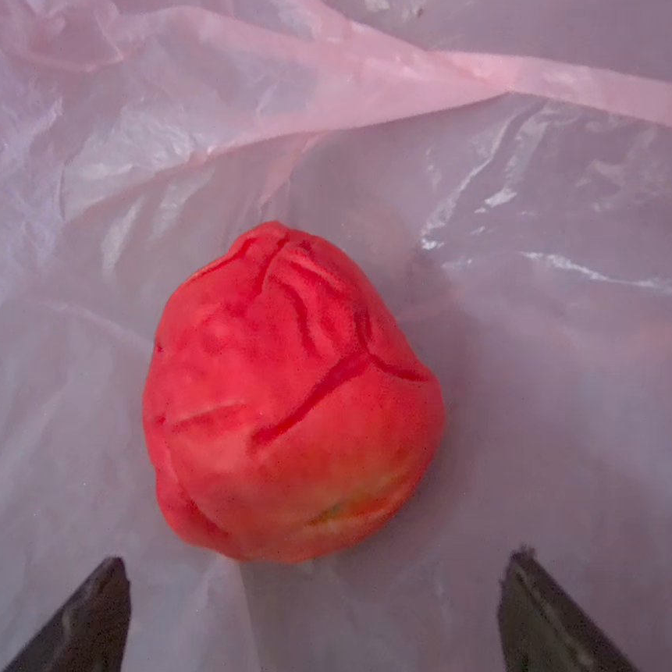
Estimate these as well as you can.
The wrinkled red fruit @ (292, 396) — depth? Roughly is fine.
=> 0.12 metres.
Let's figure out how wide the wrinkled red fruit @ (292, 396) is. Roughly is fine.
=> 0.07 metres.
